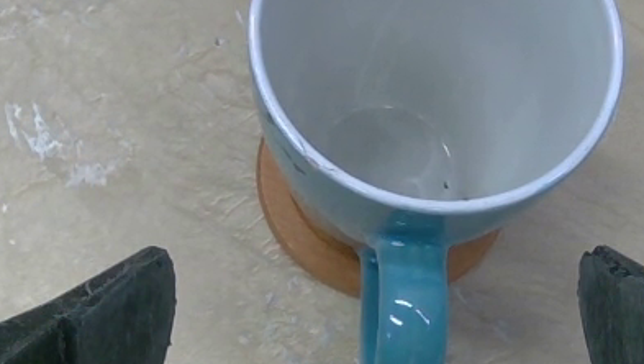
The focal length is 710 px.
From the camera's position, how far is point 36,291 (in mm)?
239

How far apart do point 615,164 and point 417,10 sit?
4.47 inches

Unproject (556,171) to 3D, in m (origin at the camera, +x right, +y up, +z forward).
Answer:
(0.047, 0.002, 0.139)

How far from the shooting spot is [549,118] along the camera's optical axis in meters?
0.176

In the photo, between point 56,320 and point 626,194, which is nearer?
point 56,320

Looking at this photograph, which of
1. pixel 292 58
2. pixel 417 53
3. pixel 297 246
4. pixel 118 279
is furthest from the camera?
pixel 297 246

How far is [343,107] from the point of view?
0.237 metres

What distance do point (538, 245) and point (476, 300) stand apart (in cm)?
3.1

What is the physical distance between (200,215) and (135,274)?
120 millimetres

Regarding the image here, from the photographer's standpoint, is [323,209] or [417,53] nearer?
[323,209]

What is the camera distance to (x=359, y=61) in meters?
0.216

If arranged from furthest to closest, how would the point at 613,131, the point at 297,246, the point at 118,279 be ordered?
the point at 613,131 → the point at 297,246 → the point at 118,279

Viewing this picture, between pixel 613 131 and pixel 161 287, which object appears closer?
pixel 161 287

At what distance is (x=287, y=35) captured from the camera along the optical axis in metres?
0.171

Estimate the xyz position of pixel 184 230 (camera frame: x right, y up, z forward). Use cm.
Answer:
(-4.6, -1.6, 24.7)

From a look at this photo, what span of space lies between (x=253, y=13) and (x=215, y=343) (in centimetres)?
12.5

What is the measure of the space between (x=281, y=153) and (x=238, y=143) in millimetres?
102

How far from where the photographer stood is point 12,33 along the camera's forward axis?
0.875ft

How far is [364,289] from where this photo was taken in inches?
6.74

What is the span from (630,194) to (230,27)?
0.163m

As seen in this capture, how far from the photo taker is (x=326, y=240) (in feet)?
0.783

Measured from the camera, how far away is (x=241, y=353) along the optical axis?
23.5cm

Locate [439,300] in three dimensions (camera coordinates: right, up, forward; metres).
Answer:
(0.026, -0.026, 0.153)
